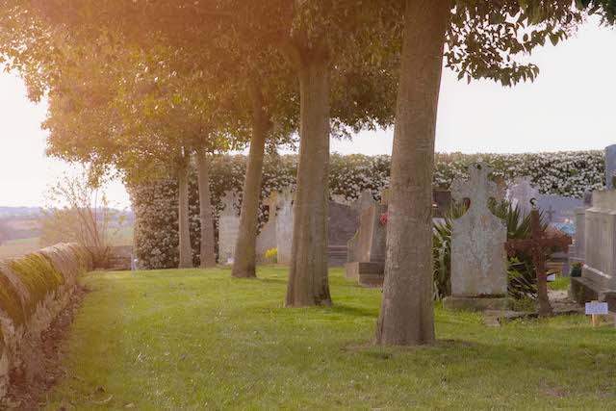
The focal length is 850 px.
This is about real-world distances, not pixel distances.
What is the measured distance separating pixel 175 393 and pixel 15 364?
1.33 meters

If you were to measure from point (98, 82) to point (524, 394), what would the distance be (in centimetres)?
2060

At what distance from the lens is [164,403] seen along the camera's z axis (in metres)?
6.79

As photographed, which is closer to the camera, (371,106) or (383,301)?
(383,301)

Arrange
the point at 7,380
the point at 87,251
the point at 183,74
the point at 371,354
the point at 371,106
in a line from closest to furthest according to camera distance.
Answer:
1. the point at 7,380
2. the point at 371,354
3. the point at 183,74
4. the point at 371,106
5. the point at 87,251

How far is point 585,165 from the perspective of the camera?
30.6m

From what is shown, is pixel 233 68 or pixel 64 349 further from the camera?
pixel 233 68

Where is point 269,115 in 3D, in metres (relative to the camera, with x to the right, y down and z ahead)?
(-0.95, -2.18, 20.69)

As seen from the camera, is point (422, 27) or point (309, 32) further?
point (309, 32)

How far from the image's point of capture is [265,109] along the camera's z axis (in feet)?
67.2

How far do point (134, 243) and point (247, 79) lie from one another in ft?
54.5

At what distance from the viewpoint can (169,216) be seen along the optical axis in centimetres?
3036

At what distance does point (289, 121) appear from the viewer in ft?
69.4

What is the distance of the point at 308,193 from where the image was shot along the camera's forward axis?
45.4ft

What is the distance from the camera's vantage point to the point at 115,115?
1025 inches

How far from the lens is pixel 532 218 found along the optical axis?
523 inches

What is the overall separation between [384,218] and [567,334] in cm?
801

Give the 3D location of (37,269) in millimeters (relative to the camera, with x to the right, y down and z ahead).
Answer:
(-3327, 792, 10453)

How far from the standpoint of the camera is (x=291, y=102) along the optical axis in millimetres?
19766

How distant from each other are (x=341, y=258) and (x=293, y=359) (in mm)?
18150

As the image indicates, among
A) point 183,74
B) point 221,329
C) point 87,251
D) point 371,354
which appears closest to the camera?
point 371,354

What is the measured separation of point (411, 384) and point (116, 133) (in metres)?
20.0

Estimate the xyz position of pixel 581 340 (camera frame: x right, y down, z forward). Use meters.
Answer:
(3.33, 1.64, 10.36)
